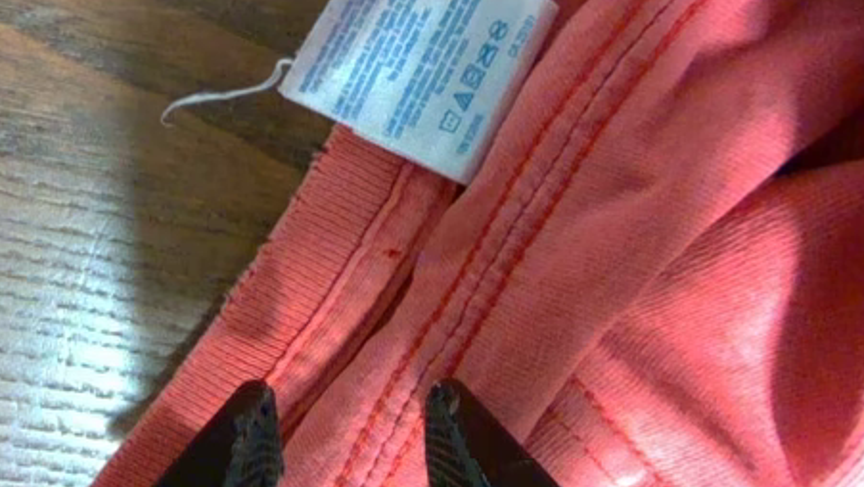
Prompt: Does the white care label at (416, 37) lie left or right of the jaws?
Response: Right

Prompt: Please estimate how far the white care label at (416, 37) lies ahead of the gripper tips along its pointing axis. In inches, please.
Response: Approx. 1.3 in

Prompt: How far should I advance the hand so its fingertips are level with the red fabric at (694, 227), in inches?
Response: Approx. 0.5 in

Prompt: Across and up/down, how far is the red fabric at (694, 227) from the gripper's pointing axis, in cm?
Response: Right by 5.3 cm and up by 2.5 cm

